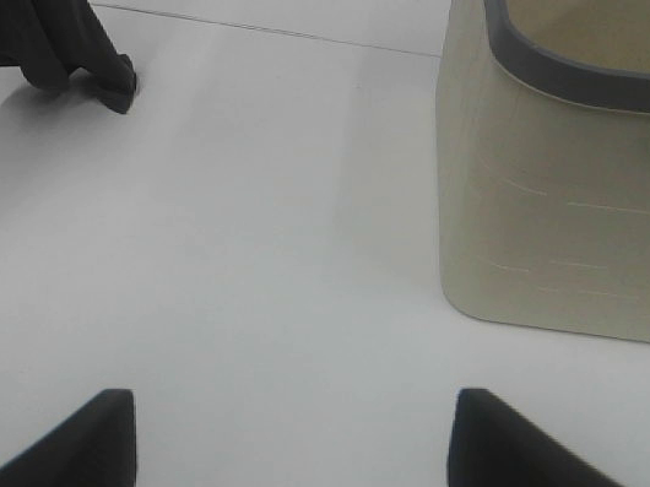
Q: How far in front of the end effector tip, along its axis, is the beige basket located at (563, 209), in cm? Answer in a sentence.
A: The axial distance from the jaws to the beige basket located at (563, 209) is 22.9 cm.
Q: Would the gripper have to move left or right to meet the beige basket located at (563, 209)? Answer in a sentence.
A: Relative to the gripper, the beige basket located at (563, 209) is on the right.
